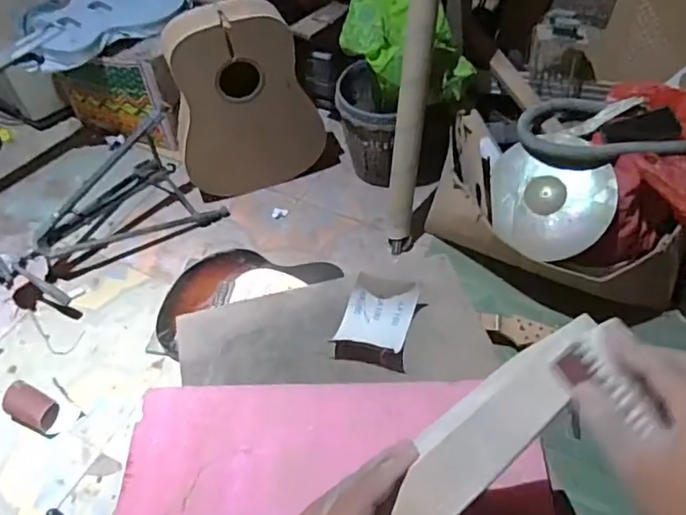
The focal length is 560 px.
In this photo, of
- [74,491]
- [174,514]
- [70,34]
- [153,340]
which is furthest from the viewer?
[70,34]

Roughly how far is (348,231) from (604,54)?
841mm

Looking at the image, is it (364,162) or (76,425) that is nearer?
(76,425)

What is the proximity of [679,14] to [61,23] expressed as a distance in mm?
1586

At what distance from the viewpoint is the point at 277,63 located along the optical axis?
4.411 feet

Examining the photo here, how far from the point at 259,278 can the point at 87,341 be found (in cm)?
41.8

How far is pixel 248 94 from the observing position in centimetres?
139.0

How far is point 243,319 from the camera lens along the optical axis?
2.843 feet

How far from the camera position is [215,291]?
131.6cm

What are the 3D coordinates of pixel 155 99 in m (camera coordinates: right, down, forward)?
(-0.515, -0.436, 1.565)

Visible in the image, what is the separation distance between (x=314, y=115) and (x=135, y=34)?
0.529 meters

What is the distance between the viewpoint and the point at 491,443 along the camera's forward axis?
322 mm

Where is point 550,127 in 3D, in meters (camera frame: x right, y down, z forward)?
(0.502, -0.315, 1.327)

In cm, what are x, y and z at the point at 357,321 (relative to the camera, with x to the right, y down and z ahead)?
(2.2, 9.7, 84.6)

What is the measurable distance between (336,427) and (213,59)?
0.912m

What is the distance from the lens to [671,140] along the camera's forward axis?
121.8 centimetres

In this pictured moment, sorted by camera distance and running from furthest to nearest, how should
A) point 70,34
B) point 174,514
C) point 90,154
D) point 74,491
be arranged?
point 90,154 > point 70,34 > point 74,491 > point 174,514

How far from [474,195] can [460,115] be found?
0.210 metres

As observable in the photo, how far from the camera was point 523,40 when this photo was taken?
1.572m

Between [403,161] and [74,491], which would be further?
[403,161]

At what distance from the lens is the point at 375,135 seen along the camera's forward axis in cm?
145.7

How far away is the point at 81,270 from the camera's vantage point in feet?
4.755

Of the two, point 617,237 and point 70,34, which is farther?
point 70,34
